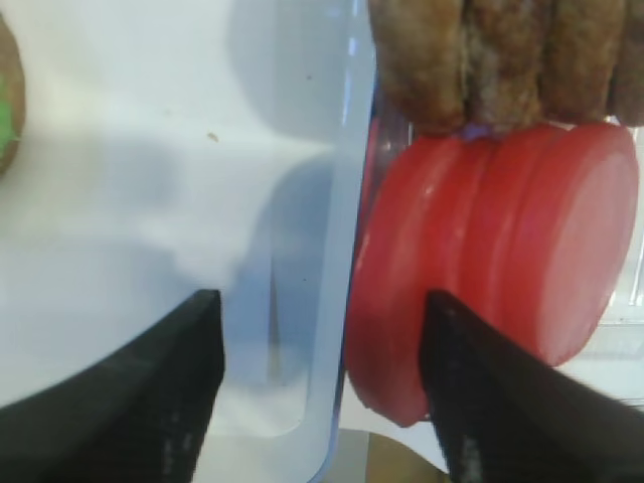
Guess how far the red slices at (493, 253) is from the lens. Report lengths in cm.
That's 12.3 cm.
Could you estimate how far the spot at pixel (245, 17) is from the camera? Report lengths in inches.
6.5 in.
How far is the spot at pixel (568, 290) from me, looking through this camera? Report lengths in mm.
It's about 134 mm away.
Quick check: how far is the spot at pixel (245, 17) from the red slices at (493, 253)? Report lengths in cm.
It comes to 11.1 cm.
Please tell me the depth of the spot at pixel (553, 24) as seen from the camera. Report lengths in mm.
Looks like 103 mm.
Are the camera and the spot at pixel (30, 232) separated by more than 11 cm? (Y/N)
Y
